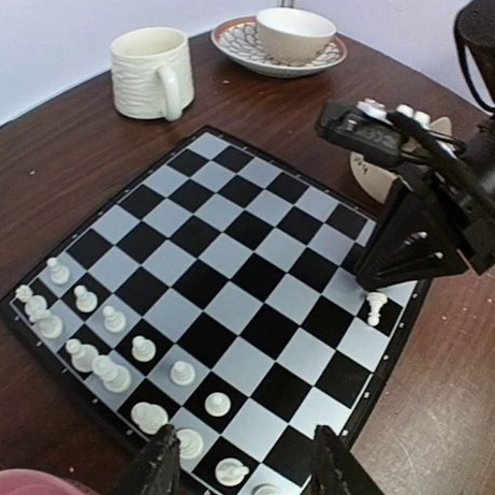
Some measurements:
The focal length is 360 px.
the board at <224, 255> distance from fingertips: 20.0 cm.
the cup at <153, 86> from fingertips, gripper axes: Left 10.4 cm, up 10.8 cm and forward 34.1 cm.
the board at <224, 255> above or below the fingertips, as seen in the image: Above.
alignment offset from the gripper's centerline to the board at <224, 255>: Left 1.7 cm and down 3.1 cm.
